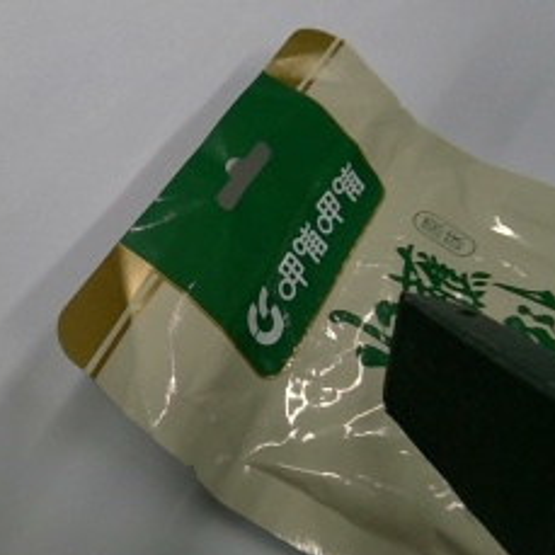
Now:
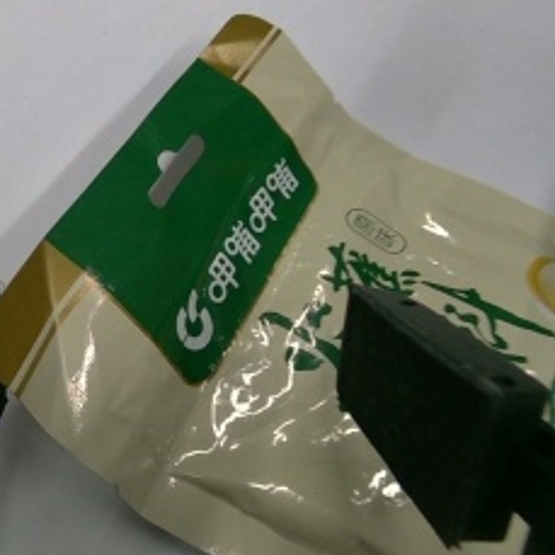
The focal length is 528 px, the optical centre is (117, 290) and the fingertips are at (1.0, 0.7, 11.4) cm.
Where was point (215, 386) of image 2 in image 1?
[287, 379]
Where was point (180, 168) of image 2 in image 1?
[248, 173]
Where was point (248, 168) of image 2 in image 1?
[314, 173]
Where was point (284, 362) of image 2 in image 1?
[355, 358]
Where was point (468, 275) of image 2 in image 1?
[543, 277]
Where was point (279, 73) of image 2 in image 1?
[343, 83]
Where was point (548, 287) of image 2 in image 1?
out of view
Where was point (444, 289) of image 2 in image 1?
[519, 291]
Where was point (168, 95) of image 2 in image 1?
[234, 107]
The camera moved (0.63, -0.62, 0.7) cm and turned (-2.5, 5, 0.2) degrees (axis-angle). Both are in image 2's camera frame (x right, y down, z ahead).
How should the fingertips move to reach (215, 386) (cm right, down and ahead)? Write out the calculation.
Same point in image 1: (287, 379)
Lens distortion: small
Without the rotation = (287, 379) rotated by (2.5, -5, -0.2) degrees = (237, 353)
Shift in y = 353 − 386 = -33 px
Pixels from centre = 353 − 290 = 63 px
Depth = (focal length × move down − pixels from centre × move ahead) / shift = (528 × (-0.62) − 63 × 0.7) / (-33) = (-327.36 − 44.1) / (-33) = -371.46 / (-33) = 11.3 cm
Right of the camera = (x − centre x) × depth / focal length = (215 − 117) × 11.3 / 528 = 2.1 cm
Down from the camera = (y − centre y) × depth / focal length = (386 − 290) × 11.3 / 528 = 2.1 cm
From the fingertips = (right, down, depth) − fingertips = (2.1, 2.1, 11.3) − (1.0, 0.7, 11.4) = (1.1, 1.4, -0.1) cm
If I closed now, would that point be between the fingertips? maybe
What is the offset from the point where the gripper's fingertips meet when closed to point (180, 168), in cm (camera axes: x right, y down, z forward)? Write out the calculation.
Same point in image 1: (248, 173)
Lens distortion: small
Without the rotation = (248, 173) rotated by (2.5, -5, -0.2) degrees = (201, 150)
Shift in x = 201 − 180 = 21 px
Pixels from centre = 201 − 117 = 84 px
Depth = (focal length × move right − pixels from centre × move ahead) / shift = (528 × 0.63 − 84 × 0.7) / 21 = (332.64 − 58.8) / 21 = 273.84 / 21 = 13.0 cm
Right of the camera = (x − centre x) × depth / focal length = (180 − 117) × 13.0 / 528 = 1.6 cm
Down from the camera = (y − centre y) × depth / focal length = (168 − 290) × 13.0 / 528 = -3.0 cm
From the fingertips = (right, down, depth) − fingertips = (1.6, -3.0, 13.0) − (1.0, 0.7, 11.4) = (0.6, -3.7, 1.6) cm
If I closed now, would that point be between the fingertips? no
